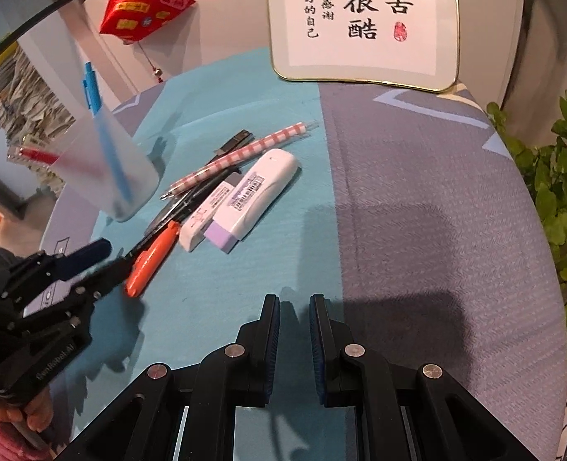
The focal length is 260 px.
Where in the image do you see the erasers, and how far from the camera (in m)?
(257, 189), 0.160 m

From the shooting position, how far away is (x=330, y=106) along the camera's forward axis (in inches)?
8.16

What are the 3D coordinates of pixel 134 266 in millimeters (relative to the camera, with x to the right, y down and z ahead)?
(-115, 27, 171)

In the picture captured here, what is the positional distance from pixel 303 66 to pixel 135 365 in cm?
30.6

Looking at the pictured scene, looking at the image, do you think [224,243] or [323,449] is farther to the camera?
[224,243]

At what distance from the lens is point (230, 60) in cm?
33.1

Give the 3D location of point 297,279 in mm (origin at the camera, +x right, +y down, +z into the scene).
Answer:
(8, 28, 143)

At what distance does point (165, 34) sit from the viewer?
43.8cm

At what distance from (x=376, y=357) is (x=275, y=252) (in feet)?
0.311

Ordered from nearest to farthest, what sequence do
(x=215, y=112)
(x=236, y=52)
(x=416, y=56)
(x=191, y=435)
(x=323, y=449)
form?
(x=191, y=435) < (x=323, y=449) < (x=416, y=56) < (x=215, y=112) < (x=236, y=52)

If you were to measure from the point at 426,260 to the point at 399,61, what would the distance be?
0.188 meters

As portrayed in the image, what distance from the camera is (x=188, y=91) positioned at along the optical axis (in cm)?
31.0

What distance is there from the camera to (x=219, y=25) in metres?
0.433

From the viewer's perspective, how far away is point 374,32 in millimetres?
175

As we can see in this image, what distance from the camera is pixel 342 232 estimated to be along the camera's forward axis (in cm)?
14.9

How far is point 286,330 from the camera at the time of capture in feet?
0.427

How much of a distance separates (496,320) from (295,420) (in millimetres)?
121

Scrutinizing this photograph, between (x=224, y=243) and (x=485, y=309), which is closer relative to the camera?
(x=485, y=309)
